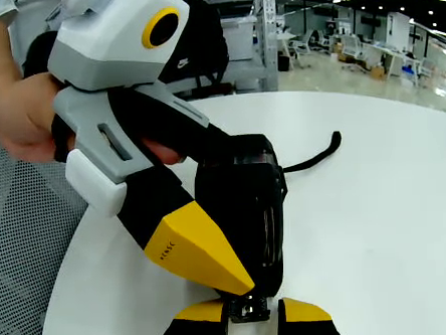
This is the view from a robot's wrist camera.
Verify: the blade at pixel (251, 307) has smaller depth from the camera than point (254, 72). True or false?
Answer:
True.
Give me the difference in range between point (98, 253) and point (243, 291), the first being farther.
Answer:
Looks like 98 millimetres.
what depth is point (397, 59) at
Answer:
It's roughly 2808 millimetres from the lens.
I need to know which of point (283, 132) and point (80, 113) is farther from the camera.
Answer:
My answer is point (283, 132).
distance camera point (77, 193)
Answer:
Somewhere near 244 millimetres.
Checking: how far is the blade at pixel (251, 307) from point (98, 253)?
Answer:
165 millimetres
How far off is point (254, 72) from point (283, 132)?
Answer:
I'd say 728 millimetres.
